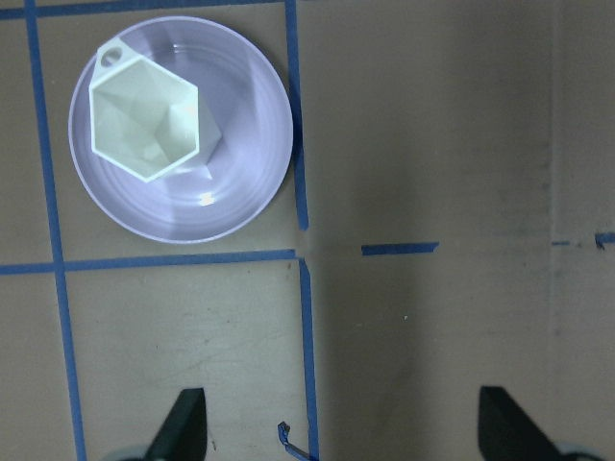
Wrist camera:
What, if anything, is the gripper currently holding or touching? Nothing
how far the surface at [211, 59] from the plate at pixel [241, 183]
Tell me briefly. Around 0.114m.
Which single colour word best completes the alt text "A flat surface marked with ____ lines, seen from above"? Blue
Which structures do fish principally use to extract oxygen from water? Their gills
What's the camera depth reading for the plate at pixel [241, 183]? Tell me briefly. Estimated at 0.414m.
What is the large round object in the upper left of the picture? It is a pale lavender plate.
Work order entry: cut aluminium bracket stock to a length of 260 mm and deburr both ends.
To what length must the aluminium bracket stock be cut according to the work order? The stock must be cut to a length of 260 mm.
